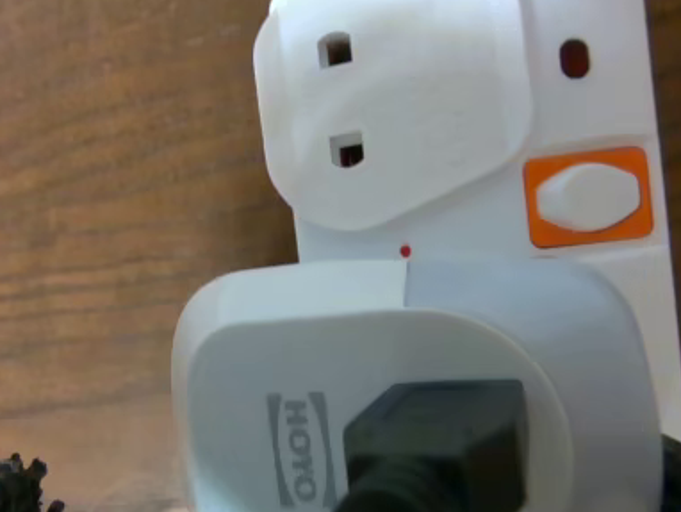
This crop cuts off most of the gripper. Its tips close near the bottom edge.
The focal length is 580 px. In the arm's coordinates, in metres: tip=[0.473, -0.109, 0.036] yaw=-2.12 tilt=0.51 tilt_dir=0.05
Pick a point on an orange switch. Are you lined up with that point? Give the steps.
Orange switch: at (587, 198)
Where the gripper would land: (294, 493)
Error right in the picture ~ 0.047 m
Error up in the picture ~ 0.048 m
Picture right, in the arm's axes = (cos(yaw), sin(yaw)) = (cos(-2.12), sin(-2.12)) = (-0.522, -0.853)
Picture up, in the arm's axes = (-sin(yaw), cos(yaw)) = (0.853, -0.522)
Move = error right * picture right + error up * picture up = 0.047 * (-0.522, -0.853) + 0.048 * (0.853, -0.522) = (0.016, -0.065) m
Target = tip + move = (0.473, -0.109) + (0.016, -0.065) = (0.489, -0.174) m
Distance to move = sqrt(0.016**2 + (-0.065)**2) = 0.067 m
Lined up (within 0.02 m)? 0.067 >= 0.02, so no
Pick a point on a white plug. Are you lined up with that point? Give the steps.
White plug: at (266, 375)
Where the gripper would land: (294, 493)
Error right in the picture ~ 0.001 m
Error up in the picture ~ 0.022 m
Picture right, in the arm's axes = (cos(yaw), sin(yaw)) = (cos(-2.12), sin(-2.12)) = (-0.522, -0.853)
Picture up, in the arm's axes = (-sin(yaw), cos(yaw)) = (0.853, -0.522)
Move = error right * picture right + error up * picture up = 0.001 * (-0.522, -0.853) + 0.022 * (0.853, -0.522) = (0.018, -0.012) m
Target = tip + move = (0.473, -0.109) + (0.018, -0.012) = (0.491, -0.121) m
Distance to move = sqrt(0.018**2 + (-0.012)**2) = 0.022 m
Lined up (within 0.02 m)? 0.022 >= 0.02, so no
